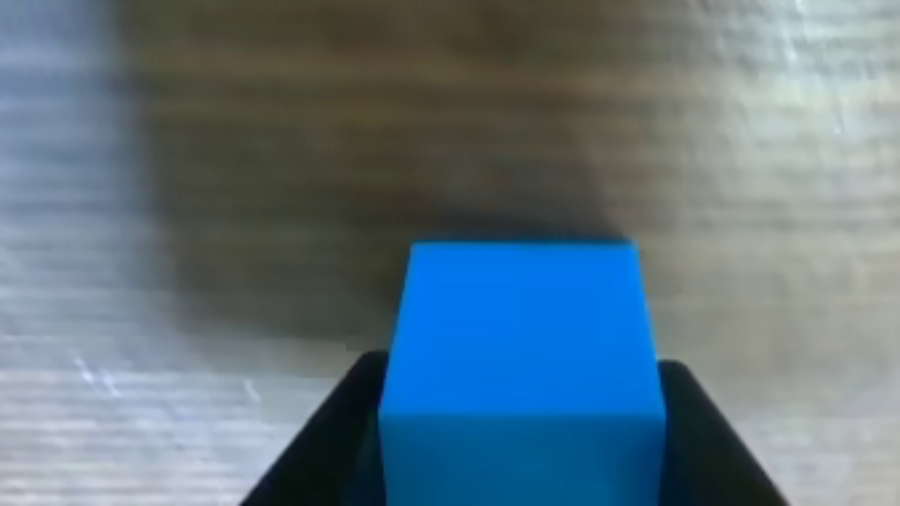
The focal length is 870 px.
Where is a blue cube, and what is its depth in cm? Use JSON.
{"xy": [520, 400], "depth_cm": 7.8}
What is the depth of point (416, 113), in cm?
9.2
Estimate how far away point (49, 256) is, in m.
0.100
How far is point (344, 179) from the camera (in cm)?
9.6
